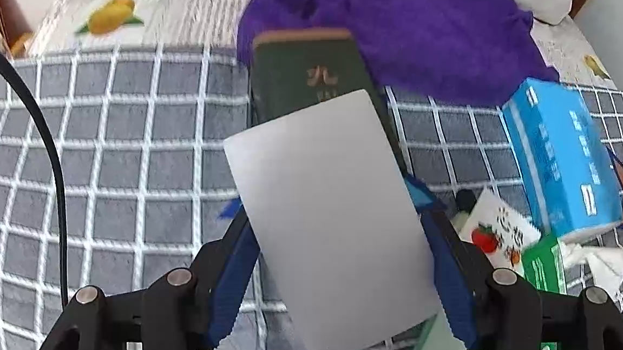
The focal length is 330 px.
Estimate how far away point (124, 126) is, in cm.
22.3
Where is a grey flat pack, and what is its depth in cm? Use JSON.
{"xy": [330, 228], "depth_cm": 9.3}
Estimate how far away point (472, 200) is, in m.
0.26
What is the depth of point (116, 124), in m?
0.22
